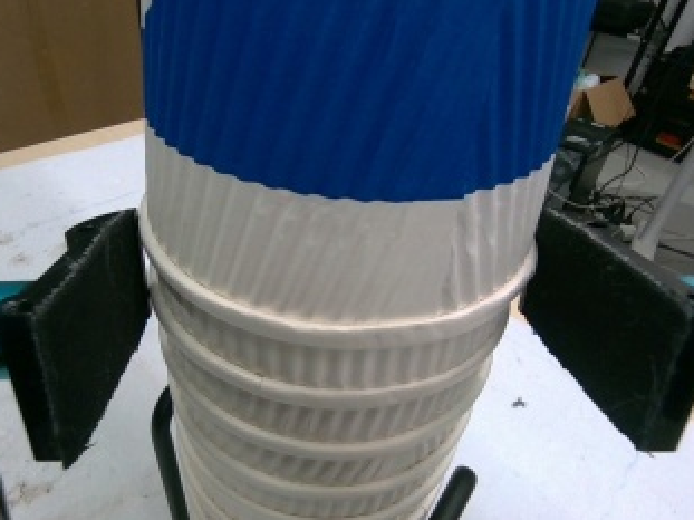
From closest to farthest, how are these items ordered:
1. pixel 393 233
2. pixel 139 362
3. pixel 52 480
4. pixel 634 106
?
pixel 393 233, pixel 52 480, pixel 139 362, pixel 634 106

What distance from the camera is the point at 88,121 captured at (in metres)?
1.761

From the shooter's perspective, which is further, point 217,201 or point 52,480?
point 52,480

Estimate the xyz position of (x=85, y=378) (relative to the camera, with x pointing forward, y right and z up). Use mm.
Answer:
(74, -42, -19)

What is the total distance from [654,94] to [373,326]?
300.8 centimetres

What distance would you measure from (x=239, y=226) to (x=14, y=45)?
75.63 inches

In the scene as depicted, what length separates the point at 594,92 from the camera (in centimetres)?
227.7

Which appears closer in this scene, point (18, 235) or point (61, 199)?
point (18, 235)

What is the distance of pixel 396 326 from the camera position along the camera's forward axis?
0.214ft

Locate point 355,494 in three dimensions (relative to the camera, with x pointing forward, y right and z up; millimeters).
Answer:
(88, 1, -42)

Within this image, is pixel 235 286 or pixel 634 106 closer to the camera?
pixel 235 286

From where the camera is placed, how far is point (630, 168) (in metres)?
2.380

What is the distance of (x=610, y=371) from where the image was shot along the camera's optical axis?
86mm

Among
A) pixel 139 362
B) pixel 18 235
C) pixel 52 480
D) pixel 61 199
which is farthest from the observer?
pixel 61 199

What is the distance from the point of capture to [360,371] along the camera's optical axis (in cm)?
6.9

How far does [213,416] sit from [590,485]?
27.9 cm

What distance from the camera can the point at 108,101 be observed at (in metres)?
1.776

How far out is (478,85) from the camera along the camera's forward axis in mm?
53

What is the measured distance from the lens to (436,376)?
0.244 ft

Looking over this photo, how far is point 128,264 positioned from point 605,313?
0.281ft

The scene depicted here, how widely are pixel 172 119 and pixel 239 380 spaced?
38 millimetres

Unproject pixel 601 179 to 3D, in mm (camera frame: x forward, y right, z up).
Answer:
(2162, 1063, 339)

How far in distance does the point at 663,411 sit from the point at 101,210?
47.4 centimetres
